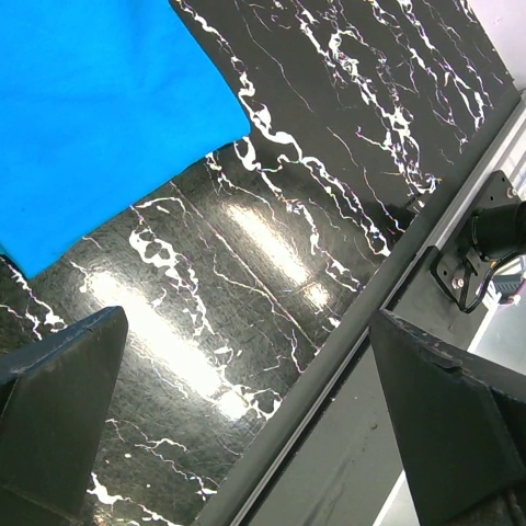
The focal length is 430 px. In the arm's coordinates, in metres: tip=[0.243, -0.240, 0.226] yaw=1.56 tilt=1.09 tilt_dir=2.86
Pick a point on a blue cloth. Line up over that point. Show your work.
Blue cloth: pixel (50, 112)
Going straight down, the gripper lands at: (126, 329)
Error right in the image ≈ -0.069 m
Error up in the image ≈ 0.149 m
Image right, in the arm's axes = (cos(yaw), sin(yaw)) = (cos(1.56), sin(1.56)) = (0.011, 1.000)
Image up, in the arm's axes = (-sin(yaw), cos(yaw)) = (-1.000, 0.011)
Move = error right · image right + error up · image up = -0.069 · (0.011, 1.000) + 0.149 · (-1.000, 0.011) = (-0.150, -0.067) m
New position = tip + move = (0.243, -0.240) + (-0.150, -0.067) = (0.093, -0.307) m
Distance to move = √((-0.150)² + (-0.067)²) = 0.164 m
Lined up already (within 0.02 m)? 0.164 ≥ 0.02, so no
